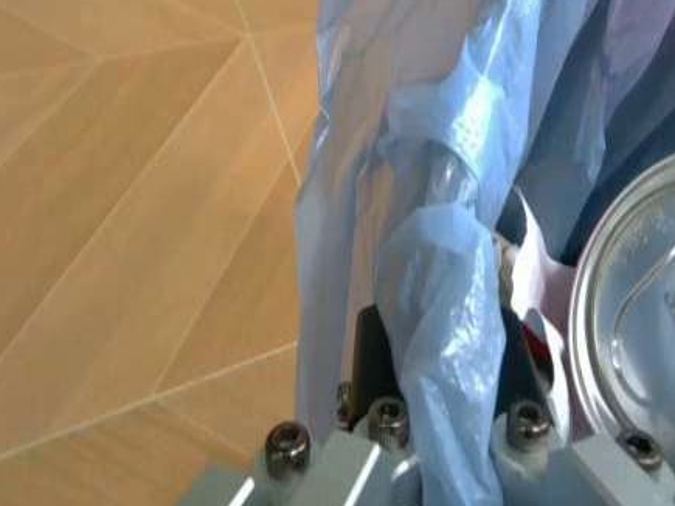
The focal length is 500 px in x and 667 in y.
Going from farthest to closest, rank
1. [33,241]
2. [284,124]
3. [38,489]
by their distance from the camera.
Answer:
[284,124] → [33,241] → [38,489]

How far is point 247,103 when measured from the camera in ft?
2.323

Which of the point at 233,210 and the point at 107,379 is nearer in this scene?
the point at 107,379

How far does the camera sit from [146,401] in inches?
19.78

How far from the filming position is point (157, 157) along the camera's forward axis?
64.9cm

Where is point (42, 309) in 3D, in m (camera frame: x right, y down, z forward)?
(-0.298, 0.044, 0.542)

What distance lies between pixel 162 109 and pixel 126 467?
0.360m

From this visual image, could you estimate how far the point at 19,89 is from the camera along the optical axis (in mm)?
686

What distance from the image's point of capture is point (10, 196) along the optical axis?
23.85 inches

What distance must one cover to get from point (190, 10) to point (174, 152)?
22.7 centimetres

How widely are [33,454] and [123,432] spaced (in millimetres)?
75

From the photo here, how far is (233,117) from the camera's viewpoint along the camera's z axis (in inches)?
27.27

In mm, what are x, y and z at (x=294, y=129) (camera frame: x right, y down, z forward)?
(-55, -122, 689)

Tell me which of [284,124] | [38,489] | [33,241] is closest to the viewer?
[38,489]

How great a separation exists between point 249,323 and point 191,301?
6.4 centimetres

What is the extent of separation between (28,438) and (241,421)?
0.188 metres

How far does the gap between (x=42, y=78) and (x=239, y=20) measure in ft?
0.878

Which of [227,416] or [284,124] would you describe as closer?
[227,416]

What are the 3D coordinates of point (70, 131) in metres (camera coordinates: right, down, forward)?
(-0.324, -0.111, 0.658)

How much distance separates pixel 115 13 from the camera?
77.4cm

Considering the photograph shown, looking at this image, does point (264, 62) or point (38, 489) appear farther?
point (264, 62)

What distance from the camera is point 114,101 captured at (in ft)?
2.261

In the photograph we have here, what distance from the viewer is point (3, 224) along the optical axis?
0.588 meters
